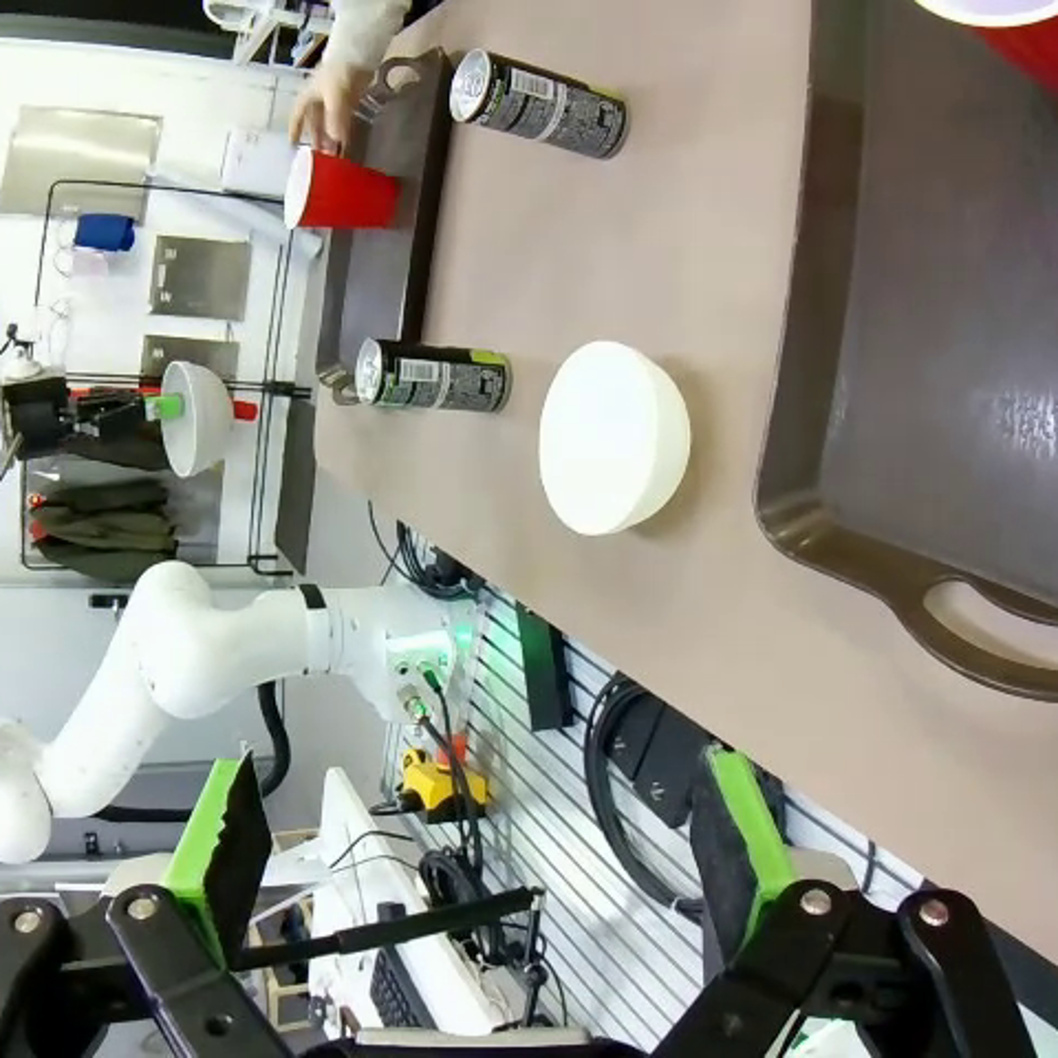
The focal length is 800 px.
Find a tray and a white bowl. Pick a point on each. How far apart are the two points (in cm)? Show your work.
Tray: pixel (968, 408), depth: about 29.4 cm
White bowl: pixel (616, 424), depth: about 43.6 cm
Difference in the image plane: about 13.2 cm
Depth difference = 43.6 - 29.4 = 14.2 cm
Total distance = sqrt(difference in the image plane^2 + depth difference^2) = sqrt(13.2^2 + 14.2^2) = 19.4 cm
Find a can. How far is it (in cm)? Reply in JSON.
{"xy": [512, 98], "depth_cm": 44.4}
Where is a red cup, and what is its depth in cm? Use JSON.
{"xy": [331, 192], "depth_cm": 75.0}
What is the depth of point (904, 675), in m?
0.33
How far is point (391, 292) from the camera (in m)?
0.78
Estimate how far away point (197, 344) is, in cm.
370.9
